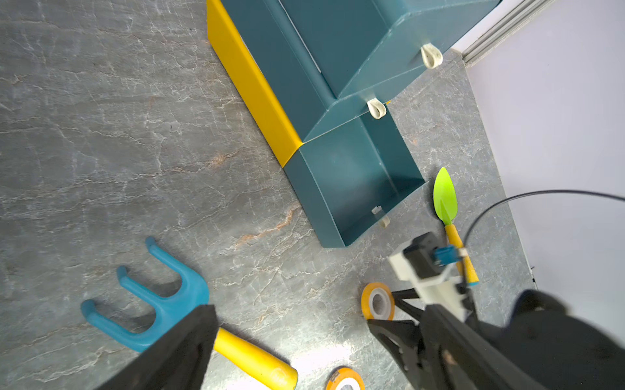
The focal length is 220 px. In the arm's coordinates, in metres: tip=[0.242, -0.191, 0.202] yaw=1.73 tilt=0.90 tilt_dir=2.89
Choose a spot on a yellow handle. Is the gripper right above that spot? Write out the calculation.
Yellow handle: pixel (255, 360)
Spot straight below the gripper: (242, 289)
Offset right in the picture ≈ 0.015 m
Offset up in the picture ≈ -0.063 m
Picture right, in the arm's axes = (cos(yaw), sin(yaw)) = (cos(1.73), sin(1.73)) = (-0.159, 0.987)
Picture up, in the arm's axes = (-sin(yaw), cos(yaw)) = (-0.987, -0.159)
Move = offset right × picture right + offset up × picture up = 0.015 × (-0.159, 0.987) + (-0.063) × (-0.987, -0.159) = (0.060, 0.025) m
New position = tip + move = (0.242, -0.191) + (0.060, 0.025) = (0.302, -0.166) m
Length of the move = √(0.060² + 0.025²) = 0.065 m
Lined up (within 0.02 m)? 0.065 ≥ 0.02, so no
